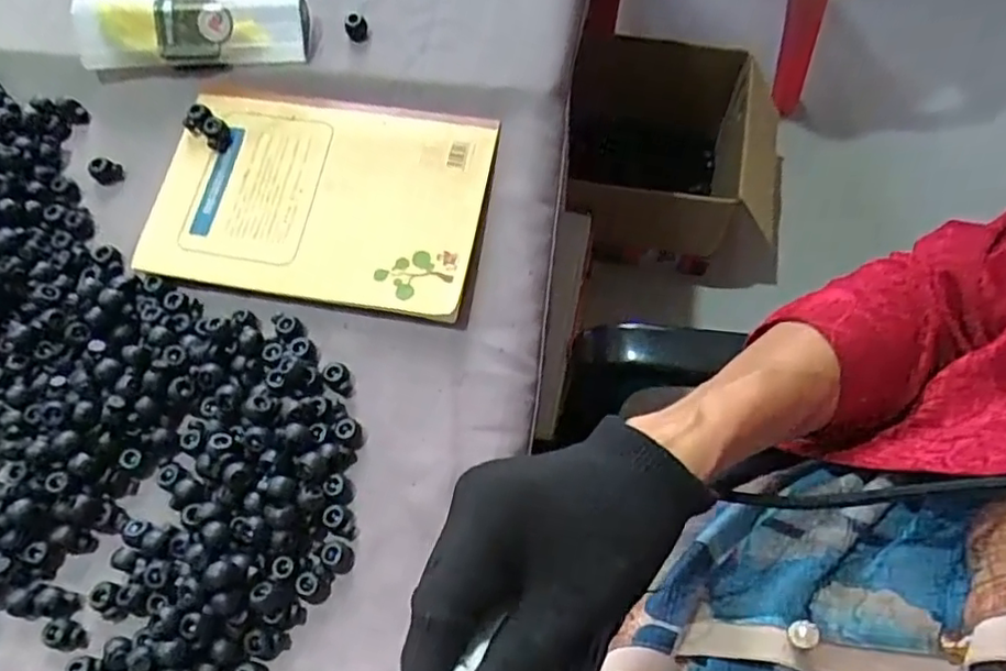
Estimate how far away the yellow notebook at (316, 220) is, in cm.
44.2
